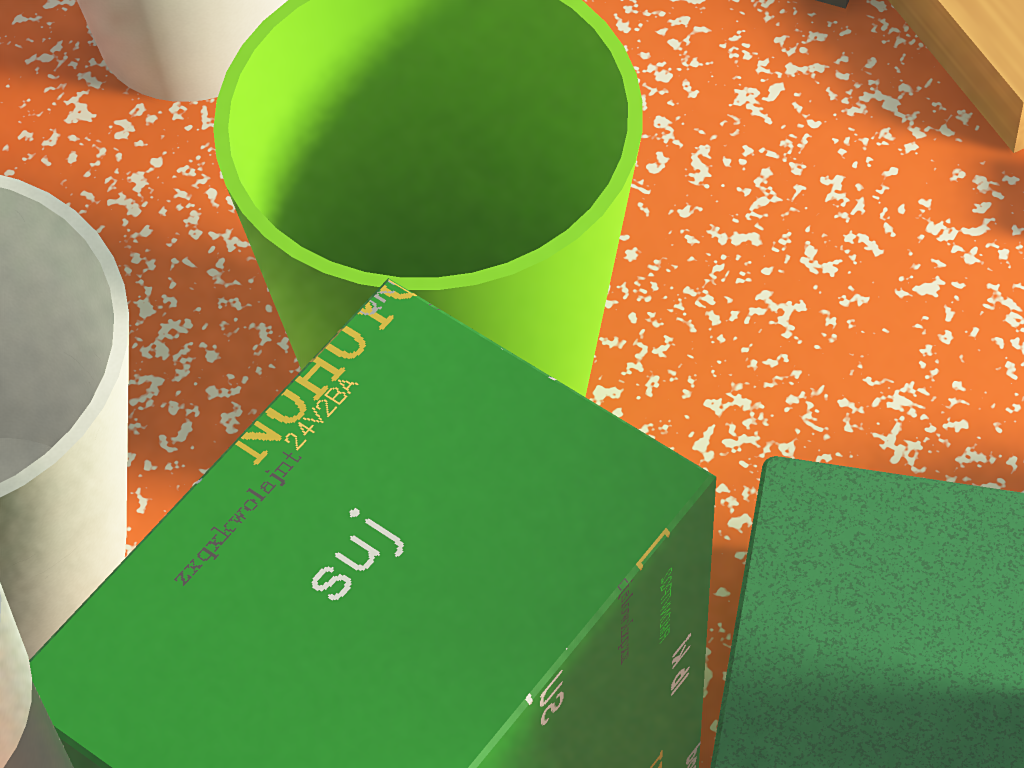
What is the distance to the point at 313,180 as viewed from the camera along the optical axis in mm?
602

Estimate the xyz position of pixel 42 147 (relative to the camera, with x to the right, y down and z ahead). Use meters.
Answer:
(-0.117, -0.059, 0.684)

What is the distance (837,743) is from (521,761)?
0.422 ft

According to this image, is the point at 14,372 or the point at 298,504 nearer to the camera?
the point at 298,504

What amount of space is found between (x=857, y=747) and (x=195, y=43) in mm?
247

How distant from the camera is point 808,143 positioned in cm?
67.7

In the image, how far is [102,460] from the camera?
556 mm

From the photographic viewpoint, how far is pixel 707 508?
0.445 m

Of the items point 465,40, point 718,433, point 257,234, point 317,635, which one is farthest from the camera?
point 718,433

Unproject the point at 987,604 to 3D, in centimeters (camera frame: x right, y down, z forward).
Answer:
(9.7, 4.5, 55.8)

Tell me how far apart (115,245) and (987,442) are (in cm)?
21.4

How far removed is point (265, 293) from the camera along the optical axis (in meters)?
0.657

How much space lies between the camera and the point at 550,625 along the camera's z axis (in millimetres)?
425

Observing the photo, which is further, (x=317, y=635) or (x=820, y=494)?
(x=820, y=494)

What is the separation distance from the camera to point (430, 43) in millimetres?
591

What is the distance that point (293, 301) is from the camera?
0.556 meters

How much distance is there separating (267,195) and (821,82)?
0.563 feet
